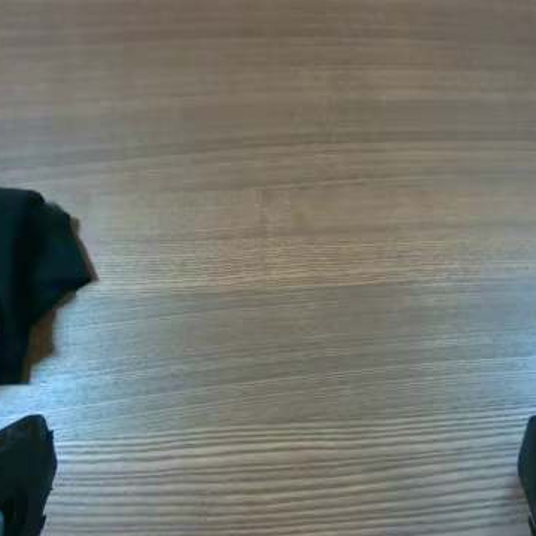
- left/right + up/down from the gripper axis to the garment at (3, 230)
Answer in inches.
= 8.9 left, then 2.6 down
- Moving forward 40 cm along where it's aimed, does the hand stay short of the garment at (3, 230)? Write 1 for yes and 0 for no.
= 0
